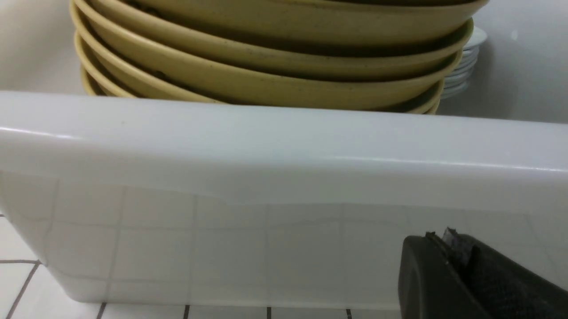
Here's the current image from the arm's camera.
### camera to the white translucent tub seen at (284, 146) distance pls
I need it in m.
0.115

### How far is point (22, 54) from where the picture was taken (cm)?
20.7

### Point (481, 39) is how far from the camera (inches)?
14.7

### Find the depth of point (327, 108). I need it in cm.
15.7

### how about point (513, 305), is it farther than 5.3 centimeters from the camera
Yes

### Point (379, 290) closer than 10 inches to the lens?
Yes

